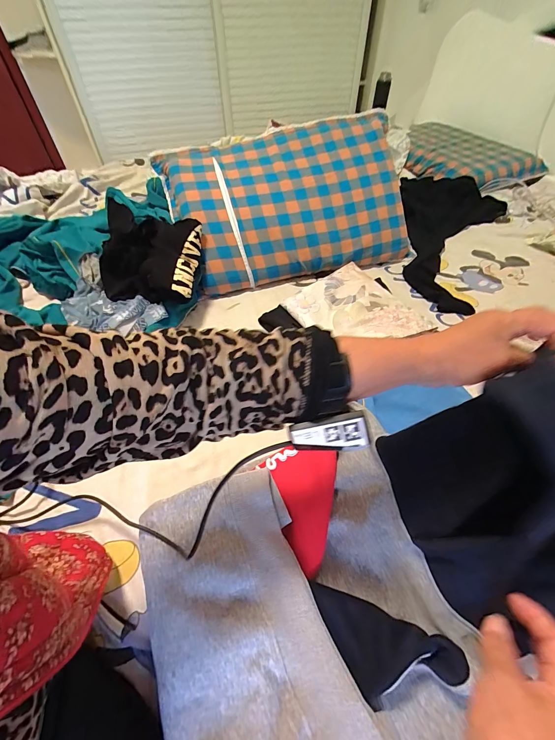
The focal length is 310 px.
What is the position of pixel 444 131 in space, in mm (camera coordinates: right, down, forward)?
(759, -1085, 1405)

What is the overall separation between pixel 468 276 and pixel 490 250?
0.175m

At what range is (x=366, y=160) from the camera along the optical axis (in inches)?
33.23

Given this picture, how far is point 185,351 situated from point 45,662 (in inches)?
8.51

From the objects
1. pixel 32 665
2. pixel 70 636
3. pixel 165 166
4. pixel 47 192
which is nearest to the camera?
pixel 32 665

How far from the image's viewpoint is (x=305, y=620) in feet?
1.115

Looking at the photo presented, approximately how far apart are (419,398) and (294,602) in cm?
33.1

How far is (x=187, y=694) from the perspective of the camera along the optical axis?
0.976 feet

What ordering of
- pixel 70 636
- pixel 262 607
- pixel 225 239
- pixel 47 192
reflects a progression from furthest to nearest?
1. pixel 47 192
2. pixel 225 239
3. pixel 262 607
4. pixel 70 636

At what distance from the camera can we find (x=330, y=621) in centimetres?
36.0

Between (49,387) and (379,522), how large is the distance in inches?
15.17

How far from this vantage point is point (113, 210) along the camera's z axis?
29.83 inches

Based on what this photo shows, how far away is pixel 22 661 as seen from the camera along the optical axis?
17.8cm

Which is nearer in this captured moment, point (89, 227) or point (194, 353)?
point (194, 353)

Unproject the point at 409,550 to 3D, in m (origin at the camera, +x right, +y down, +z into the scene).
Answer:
(0.162, 0.221, 0.379)

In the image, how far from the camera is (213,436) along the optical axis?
0.275 meters

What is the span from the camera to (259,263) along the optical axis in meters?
0.782

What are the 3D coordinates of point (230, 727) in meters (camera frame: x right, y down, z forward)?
(-0.044, 0.337, 0.291)

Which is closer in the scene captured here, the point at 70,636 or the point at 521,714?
the point at 521,714

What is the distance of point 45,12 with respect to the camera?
1447 mm

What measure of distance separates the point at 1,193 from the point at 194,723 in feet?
4.412

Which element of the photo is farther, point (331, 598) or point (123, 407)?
point (331, 598)

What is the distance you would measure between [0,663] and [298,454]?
354 millimetres
